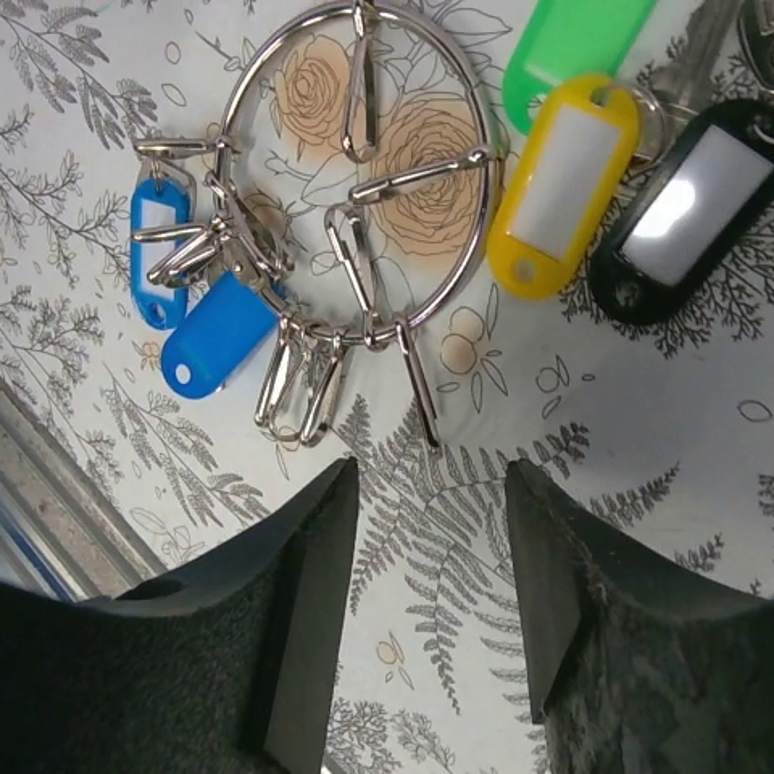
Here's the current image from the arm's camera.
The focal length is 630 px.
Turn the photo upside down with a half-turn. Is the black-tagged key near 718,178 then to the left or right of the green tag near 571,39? Left
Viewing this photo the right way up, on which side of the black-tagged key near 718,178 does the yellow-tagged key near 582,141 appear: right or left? Left
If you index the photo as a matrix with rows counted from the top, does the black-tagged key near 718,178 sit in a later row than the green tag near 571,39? Yes
